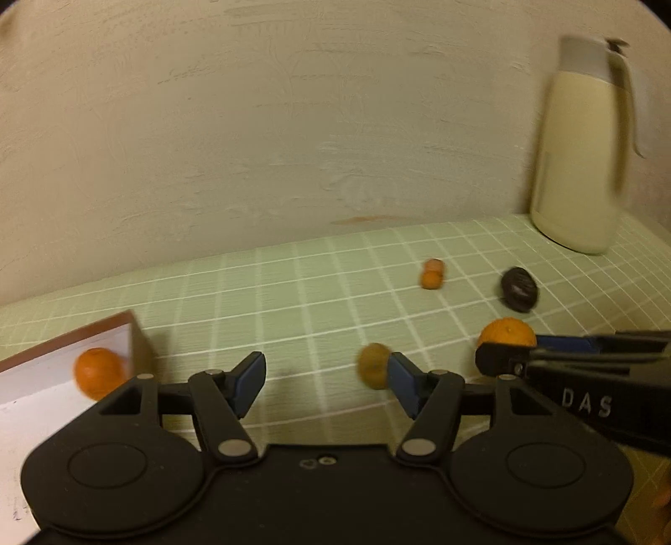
measured depth of the spot at pixel column 173, row 121 (mm):
263
nearest to cam (the spot at pixel column 296, row 220|the spot at pixel column 336, row 356):
spot at pixel column 336, row 356
camera depth of the spot at pixel column 132, row 68 (mm):
216
the spot at pixel column 270, row 395 distance from viewpoint (mm):
190
the spot at pixel column 86, row 364 distance from lens (mm):
164
depth at the spot at pixel column 574, row 332 (mm):
202
